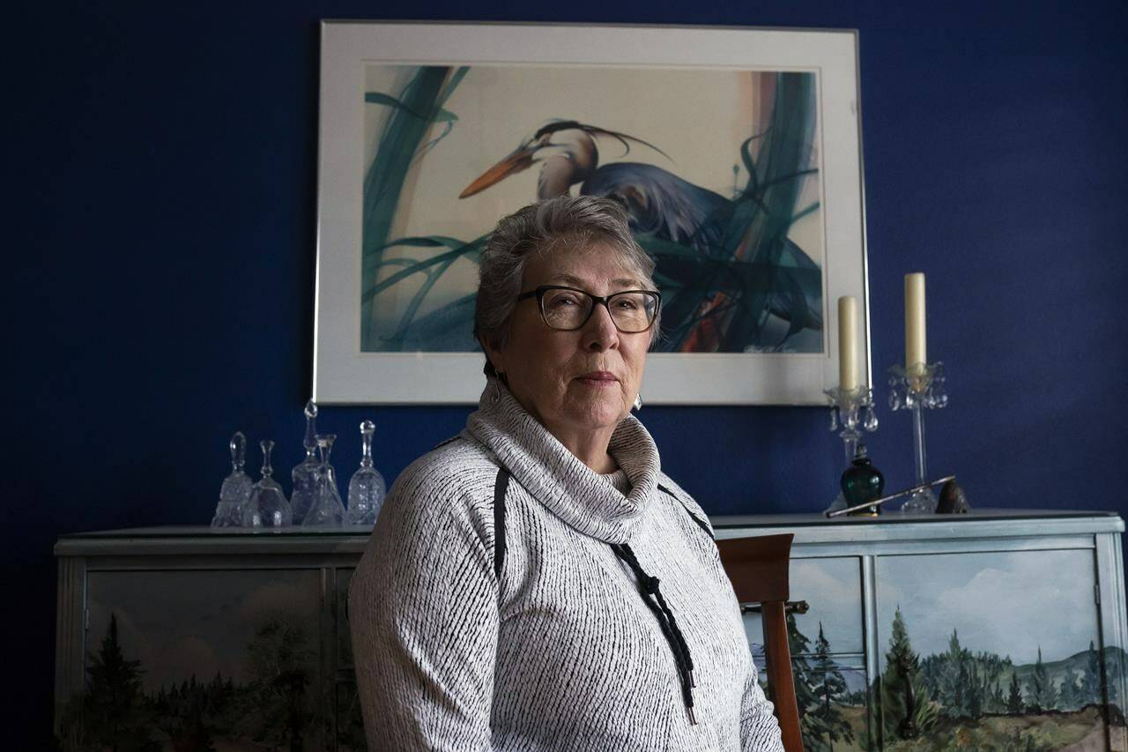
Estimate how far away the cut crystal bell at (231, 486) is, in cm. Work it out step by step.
Edges: (242, 432), (220, 527)
True size ≈ 23.3 cm
Size in pixels = √((242 - 220)² + (527 - 432)²) = 98 px
Focal length ≈ 960 px
Distance = focal length × true size / size in pixels = 960 × 23.3 / 98 = 228.2 cm
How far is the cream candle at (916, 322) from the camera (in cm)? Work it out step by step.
Edges: (915, 272), (916, 371)
True size ≈ 26.1 cm
Size in pixels = √((916 - 915)² + (371 - 272)²) = 99 px
Distance = focal length × true size / size in pixels = 960 × 26.1 / 99 = 253.1 cm
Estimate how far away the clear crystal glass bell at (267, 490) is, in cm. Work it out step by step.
Edges: (267, 440), (266, 528)
True size ≈ 21.0 cm
Size in pixels = √((267 - 266)² + (528 - 440)²) = 88 px
Distance = focal length × true size / size in pixels = 960 × 21.0 / 88 = 229.1 cm
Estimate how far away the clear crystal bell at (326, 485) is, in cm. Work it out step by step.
Edges: (334, 435), (318, 527)
True size ≈ 22.3 cm
Size in pixels = √((334 - 318)² + (527 - 435)²) = 93 px
Distance = focal length × true size / size in pixels = 960 × 22.3 / 93 = 230.2 cm
